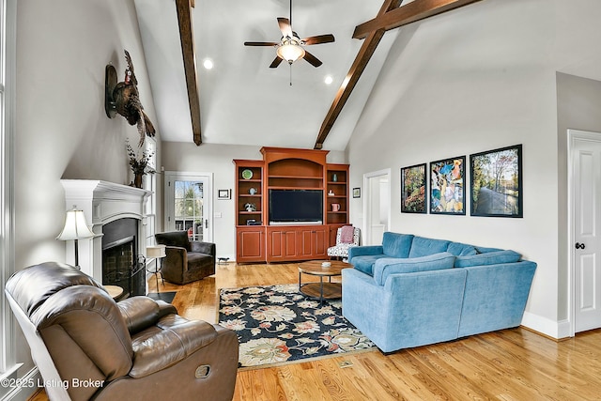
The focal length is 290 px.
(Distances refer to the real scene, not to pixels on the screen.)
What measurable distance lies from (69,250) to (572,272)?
4755mm

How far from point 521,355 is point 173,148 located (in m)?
6.67

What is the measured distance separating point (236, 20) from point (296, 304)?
4321 mm

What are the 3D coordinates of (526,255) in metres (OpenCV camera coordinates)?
(2.42, 0.59, 3.10)

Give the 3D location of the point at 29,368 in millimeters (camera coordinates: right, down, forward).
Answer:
(-1864, 1156, 1989)

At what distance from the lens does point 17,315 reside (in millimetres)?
1375

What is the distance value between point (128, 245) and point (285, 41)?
3256 millimetres

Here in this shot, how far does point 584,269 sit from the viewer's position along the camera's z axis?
9.93 ft

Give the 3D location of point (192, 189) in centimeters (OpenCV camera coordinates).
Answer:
(-246, -26, 656)

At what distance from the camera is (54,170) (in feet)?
7.55

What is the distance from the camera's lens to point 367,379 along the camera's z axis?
2.19 metres

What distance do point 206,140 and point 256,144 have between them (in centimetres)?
115

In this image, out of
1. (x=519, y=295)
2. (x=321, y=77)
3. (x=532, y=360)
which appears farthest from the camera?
(x=321, y=77)

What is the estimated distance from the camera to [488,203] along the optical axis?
11.6 feet

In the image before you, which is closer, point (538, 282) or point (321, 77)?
point (538, 282)

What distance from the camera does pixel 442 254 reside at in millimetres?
2775

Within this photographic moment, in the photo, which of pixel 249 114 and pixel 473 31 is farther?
pixel 249 114

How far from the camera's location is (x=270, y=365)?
2.37 meters

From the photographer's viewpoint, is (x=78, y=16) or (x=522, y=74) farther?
(x=522, y=74)

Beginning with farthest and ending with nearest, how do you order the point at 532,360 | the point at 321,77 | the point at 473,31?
the point at 321,77 > the point at 473,31 > the point at 532,360

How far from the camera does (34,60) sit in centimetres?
204

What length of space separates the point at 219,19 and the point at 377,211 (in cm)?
483

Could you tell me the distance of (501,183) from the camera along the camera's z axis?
11.0ft
